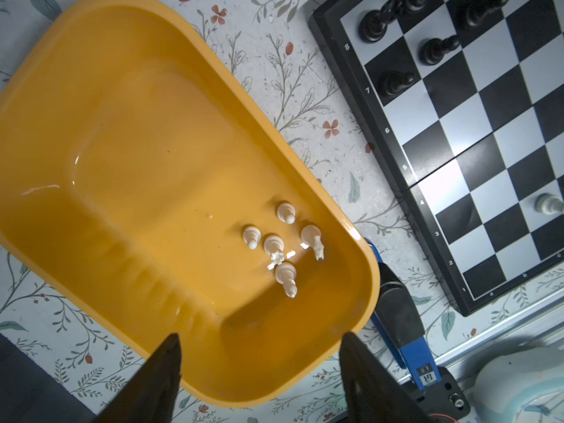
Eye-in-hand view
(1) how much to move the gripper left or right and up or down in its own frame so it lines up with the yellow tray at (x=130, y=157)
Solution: Shift 103 millimeters left and 35 millimeters up.
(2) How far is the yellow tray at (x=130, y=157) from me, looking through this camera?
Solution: Roughly 194 millimeters from the viewpoint.
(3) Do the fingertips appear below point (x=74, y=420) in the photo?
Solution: No.
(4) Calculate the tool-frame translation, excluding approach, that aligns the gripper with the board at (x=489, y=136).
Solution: Shift 181 millimeters right and 51 millimeters up.
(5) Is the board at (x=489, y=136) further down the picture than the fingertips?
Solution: No.
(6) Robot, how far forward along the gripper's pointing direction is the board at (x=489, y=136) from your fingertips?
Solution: 127 millimeters in the pointing direction.
